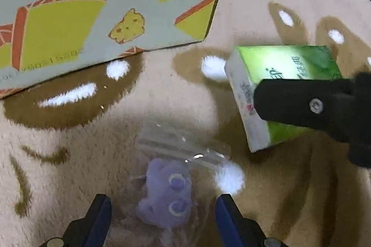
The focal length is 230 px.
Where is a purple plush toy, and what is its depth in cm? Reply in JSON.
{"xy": [167, 195], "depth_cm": 12.2}
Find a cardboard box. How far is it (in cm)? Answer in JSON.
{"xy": [63, 20], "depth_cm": 11.0}
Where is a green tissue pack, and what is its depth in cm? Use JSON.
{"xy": [286, 65], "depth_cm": 10.3}
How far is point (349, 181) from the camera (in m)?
0.145
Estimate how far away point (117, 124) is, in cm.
14.8
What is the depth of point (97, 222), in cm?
9.3
